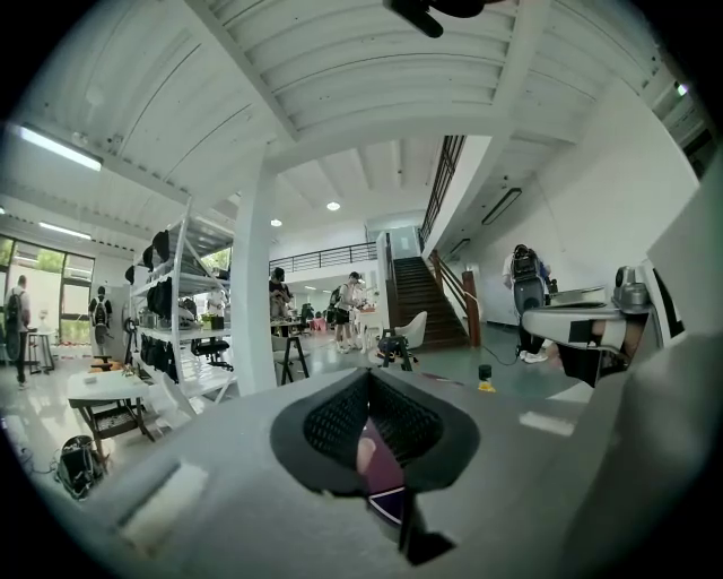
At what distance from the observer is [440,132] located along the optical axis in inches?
45.27

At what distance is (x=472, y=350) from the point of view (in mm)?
2381

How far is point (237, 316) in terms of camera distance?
1.10 metres

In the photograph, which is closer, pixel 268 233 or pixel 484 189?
pixel 268 233

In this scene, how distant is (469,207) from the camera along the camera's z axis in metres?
2.82

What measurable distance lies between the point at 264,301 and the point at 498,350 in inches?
121.78

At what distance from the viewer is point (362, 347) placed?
330.1 cm

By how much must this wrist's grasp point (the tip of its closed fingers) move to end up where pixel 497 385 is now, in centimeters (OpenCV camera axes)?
(125.8, 90.5, 112.1)

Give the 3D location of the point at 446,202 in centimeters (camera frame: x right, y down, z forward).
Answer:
(157.8, -155.9, 289.1)

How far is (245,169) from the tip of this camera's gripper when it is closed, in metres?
2.12

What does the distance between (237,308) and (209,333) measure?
439mm

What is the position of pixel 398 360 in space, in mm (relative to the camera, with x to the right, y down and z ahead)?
(253, 566, 1193)

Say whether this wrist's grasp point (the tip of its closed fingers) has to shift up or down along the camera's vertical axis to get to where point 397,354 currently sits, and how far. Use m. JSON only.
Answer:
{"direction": "down", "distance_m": 0.477}

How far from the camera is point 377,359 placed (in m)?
1.26

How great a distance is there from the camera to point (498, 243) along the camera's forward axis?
3.24 m

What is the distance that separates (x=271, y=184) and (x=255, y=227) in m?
0.54

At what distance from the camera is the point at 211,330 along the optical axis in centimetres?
120.0

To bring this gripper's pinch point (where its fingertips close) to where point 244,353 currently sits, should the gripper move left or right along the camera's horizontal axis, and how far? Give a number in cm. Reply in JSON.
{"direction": "left", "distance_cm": 89.5}

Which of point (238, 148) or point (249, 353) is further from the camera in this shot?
point (238, 148)

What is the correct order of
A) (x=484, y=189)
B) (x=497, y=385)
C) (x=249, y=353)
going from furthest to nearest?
(x=484, y=189) → (x=497, y=385) → (x=249, y=353)

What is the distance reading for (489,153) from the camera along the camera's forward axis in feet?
4.34

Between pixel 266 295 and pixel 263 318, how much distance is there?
189mm

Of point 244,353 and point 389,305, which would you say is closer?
point 244,353

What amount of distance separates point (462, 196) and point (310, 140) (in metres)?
2.19

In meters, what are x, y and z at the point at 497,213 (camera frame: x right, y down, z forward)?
(2.378, -1.272, 2.449)

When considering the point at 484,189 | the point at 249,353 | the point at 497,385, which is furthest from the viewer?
the point at 484,189

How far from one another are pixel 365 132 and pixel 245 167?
1242 mm
